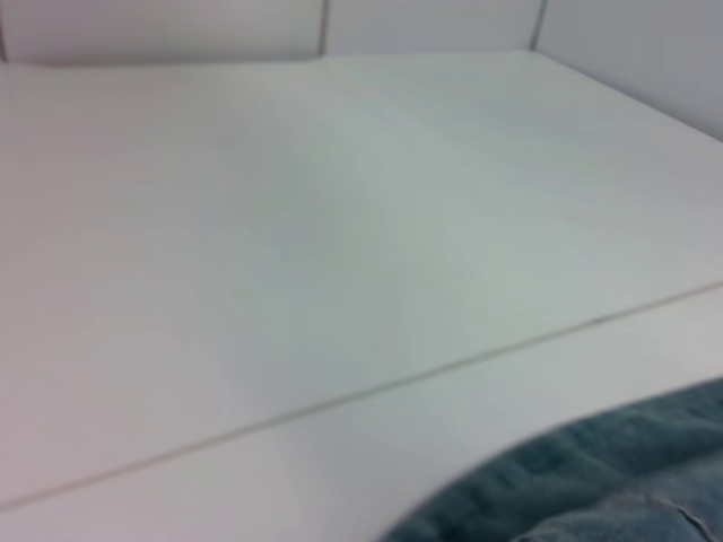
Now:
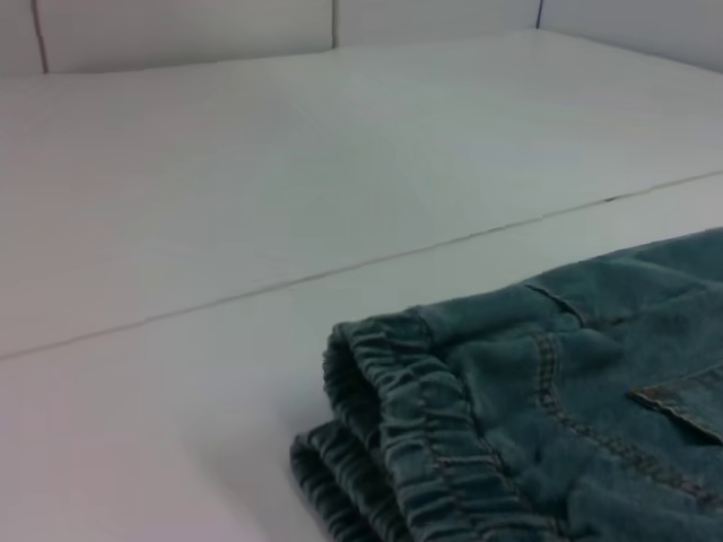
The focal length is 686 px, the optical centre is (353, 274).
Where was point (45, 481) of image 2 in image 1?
out of view
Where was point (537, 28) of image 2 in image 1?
[532, 51]
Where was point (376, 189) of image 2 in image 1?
[354, 279]
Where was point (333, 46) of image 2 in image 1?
[320, 53]
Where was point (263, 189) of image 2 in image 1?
[233, 268]
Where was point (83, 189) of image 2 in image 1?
[32, 251]
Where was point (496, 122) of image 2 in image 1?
[483, 187]
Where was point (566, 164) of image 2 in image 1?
[552, 258]
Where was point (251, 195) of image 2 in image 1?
[219, 278]
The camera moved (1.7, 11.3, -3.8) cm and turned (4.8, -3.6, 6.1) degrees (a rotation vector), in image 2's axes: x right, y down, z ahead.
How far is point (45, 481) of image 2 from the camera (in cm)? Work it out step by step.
Match in image 1: out of view, so can't triangulate
Depth by eye ≈ 27.4 cm
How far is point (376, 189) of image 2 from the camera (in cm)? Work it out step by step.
Match in image 1: (354, 279)
Lens distortion: small
With the camera's turn undone = (354, 279) rotated by (-4.8, 3.6, -6.1) degrees = (401, 334)
Shift in y = 334 - 189 = 145 px
Pixels from centre = 334 - 274 = 60 px
Depth = (focal length · move down - pixels from centre · move ahead) / shift = (686 · 11.3 - 60 · (-3.8)) / 145 = (7751.8 - (-228)) / 145 = 7979.8 / 145 = 55.0 cm
